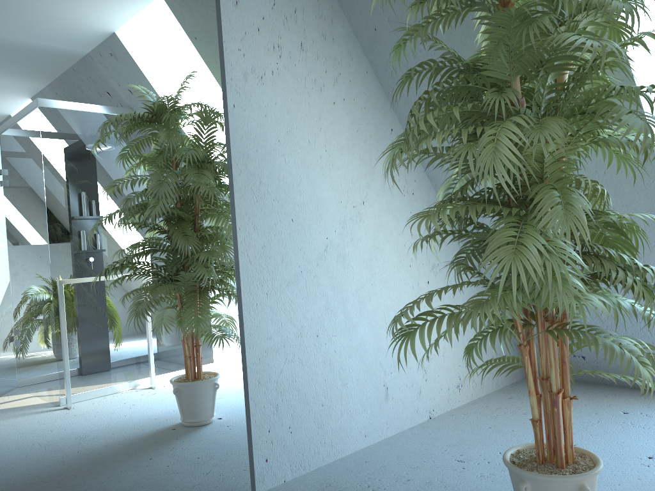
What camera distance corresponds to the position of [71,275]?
5.95 feet

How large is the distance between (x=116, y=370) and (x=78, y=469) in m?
0.32

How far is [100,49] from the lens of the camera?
1.92m

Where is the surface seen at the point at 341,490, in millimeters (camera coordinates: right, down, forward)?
(54, 957, 2213)

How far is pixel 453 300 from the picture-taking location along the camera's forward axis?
321 cm

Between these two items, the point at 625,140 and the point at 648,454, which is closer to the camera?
the point at 625,140

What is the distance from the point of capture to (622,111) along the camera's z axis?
1353 millimetres

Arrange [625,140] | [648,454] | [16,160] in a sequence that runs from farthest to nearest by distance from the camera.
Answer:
[648,454] → [16,160] → [625,140]

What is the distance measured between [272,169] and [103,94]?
28.4 inches

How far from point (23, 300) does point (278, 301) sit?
0.97 meters

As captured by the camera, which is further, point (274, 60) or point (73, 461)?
point (274, 60)

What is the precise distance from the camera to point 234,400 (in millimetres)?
2205

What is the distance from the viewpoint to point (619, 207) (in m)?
2.58

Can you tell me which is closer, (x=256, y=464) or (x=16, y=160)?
(x=16, y=160)

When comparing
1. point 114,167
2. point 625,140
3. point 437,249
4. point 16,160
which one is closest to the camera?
point 625,140

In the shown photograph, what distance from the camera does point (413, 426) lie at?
291 centimetres

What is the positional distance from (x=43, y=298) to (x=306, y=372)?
111cm

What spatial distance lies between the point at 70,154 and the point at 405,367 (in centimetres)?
187

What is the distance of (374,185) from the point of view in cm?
280

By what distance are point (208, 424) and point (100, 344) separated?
0.53 m

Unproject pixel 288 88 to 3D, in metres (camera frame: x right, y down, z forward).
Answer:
(-0.17, -0.68, 2.46)

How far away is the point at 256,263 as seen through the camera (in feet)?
7.51

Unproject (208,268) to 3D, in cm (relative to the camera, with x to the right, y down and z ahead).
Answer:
(-45, 9, 216)
